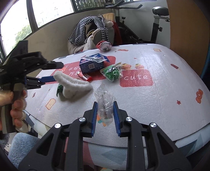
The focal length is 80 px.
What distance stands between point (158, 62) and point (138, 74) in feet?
0.400

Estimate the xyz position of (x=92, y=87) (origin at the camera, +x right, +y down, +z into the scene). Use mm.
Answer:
(-38, 8, 236)

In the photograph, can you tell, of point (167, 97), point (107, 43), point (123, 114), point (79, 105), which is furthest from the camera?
point (107, 43)

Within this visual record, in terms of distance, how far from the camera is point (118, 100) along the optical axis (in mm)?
182

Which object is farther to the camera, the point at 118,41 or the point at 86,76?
the point at 118,41

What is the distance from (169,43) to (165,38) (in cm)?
7.9

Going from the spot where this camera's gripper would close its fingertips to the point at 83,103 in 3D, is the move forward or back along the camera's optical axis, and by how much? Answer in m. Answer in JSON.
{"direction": "forward", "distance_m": 0.070}

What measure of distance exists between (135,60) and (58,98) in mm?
316

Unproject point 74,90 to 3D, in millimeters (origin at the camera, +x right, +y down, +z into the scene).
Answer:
(-83, 16, 209)

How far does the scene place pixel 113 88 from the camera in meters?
0.212

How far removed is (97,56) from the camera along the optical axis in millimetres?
294

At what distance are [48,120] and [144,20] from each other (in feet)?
4.492

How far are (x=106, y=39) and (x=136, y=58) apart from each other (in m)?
0.513

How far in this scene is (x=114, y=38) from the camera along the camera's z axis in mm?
813

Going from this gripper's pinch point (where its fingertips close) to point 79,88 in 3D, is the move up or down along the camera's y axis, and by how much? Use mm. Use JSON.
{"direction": "up", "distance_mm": 26}

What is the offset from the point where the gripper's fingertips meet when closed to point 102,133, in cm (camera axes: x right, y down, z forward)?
(-0.7, 5.6, 0.4)

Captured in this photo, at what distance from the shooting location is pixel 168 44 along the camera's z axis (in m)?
0.702

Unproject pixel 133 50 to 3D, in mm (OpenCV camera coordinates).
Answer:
(148, -177, 377)

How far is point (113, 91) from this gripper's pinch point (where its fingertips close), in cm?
8.0

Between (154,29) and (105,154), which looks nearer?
(105,154)

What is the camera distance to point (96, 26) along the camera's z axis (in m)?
0.649

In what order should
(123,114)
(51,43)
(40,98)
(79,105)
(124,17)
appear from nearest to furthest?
(123,114), (79,105), (40,98), (124,17), (51,43)

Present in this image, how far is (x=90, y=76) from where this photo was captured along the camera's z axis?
0.282 metres

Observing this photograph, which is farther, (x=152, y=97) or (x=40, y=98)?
(x=40, y=98)

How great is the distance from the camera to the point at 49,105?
219 mm

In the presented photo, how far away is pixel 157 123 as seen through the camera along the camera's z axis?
11.6 centimetres

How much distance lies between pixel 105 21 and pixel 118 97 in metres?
0.855
